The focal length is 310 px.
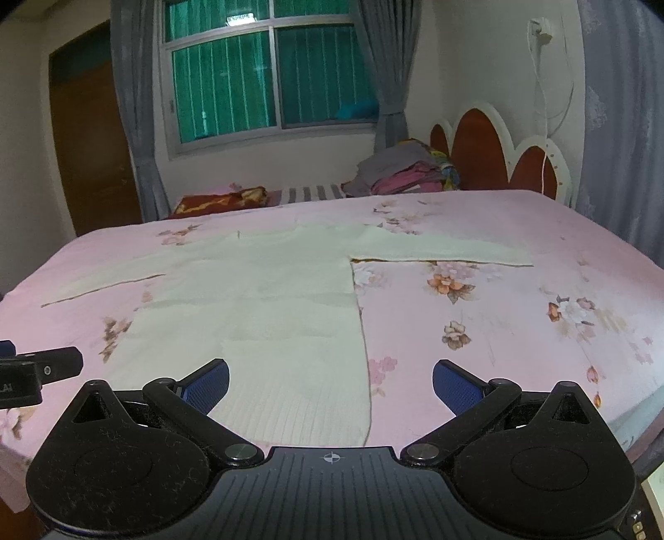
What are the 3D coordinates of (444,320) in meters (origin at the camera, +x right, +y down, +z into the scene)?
(0.141, 0.041, 0.369)

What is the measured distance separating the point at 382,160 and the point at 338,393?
1729mm

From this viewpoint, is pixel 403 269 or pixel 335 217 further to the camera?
pixel 335 217

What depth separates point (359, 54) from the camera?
1718mm

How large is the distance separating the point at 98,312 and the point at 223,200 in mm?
1341

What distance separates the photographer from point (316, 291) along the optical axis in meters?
0.444

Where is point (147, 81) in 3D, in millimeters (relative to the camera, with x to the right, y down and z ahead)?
(-1320, -1460, 1514)

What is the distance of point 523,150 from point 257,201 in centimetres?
129.9

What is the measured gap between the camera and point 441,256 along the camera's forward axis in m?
0.524

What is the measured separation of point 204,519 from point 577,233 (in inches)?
32.65

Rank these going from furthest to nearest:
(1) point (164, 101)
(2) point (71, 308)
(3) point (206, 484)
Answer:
(1) point (164, 101) > (2) point (71, 308) > (3) point (206, 484)

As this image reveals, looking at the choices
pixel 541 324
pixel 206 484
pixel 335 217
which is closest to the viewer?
pixel 206 484

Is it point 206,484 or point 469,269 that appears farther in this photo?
point 469,269

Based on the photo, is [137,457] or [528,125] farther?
[528,125]

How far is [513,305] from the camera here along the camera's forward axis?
37.9 cm

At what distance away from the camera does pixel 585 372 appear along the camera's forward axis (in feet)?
0.828

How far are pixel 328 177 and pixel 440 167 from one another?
2.783ft

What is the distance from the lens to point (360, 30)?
151.0 centimetres

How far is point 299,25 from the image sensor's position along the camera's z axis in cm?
156.5

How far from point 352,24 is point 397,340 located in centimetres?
229.3

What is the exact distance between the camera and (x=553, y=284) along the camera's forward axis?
40.7 centimetres

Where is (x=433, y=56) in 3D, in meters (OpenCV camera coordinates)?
(0.718, -1.640, 1.644)

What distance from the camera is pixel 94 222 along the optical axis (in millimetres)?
1907
